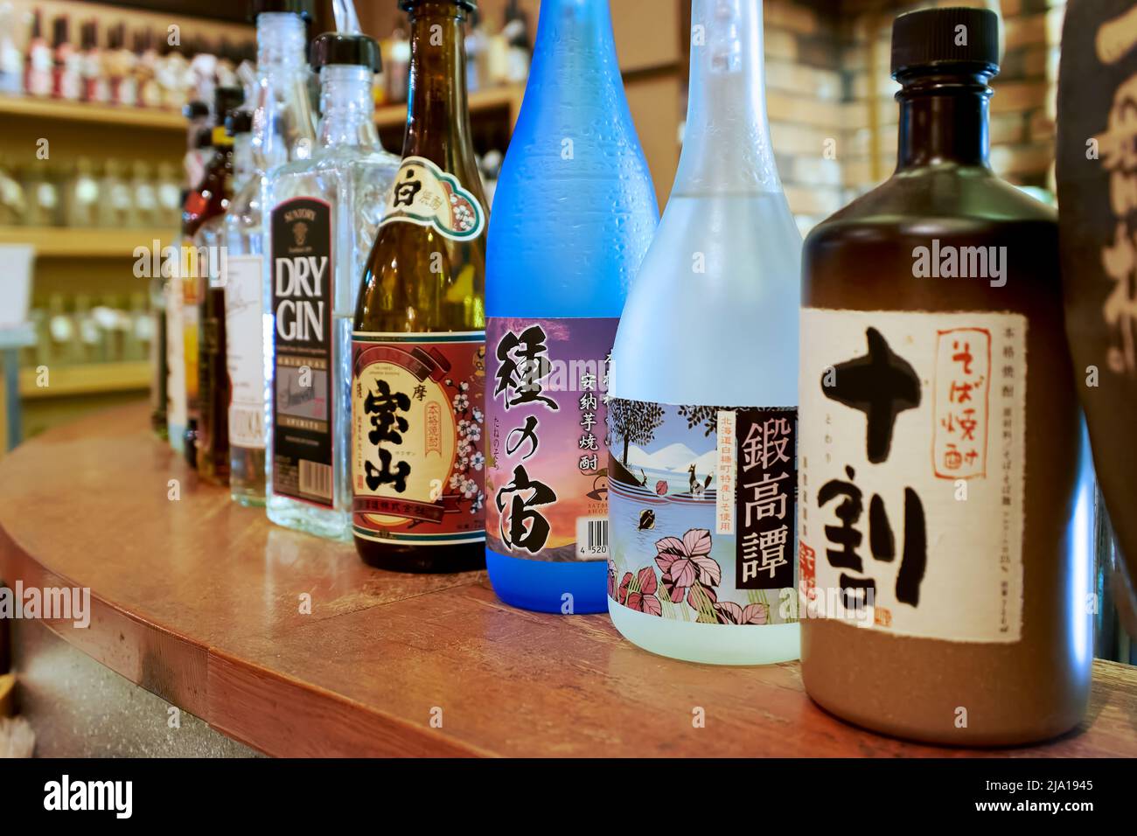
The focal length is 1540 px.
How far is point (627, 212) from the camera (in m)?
0.625
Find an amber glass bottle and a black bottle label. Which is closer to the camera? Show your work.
Amber glass bottle: at (940, 430), depth ≈ 47.9 cm
Black bottle label: at (303, 351), depth ≈ 74.6 cm
Depths: 47.9 < 74.6
Closer: amber glass bottle
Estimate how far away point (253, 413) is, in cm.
81.1
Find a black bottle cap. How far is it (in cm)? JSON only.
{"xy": [945, 38], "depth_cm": 48.5}
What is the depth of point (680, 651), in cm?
56.0
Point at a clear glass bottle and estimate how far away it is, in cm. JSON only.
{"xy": [322, 291], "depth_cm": 73.9}
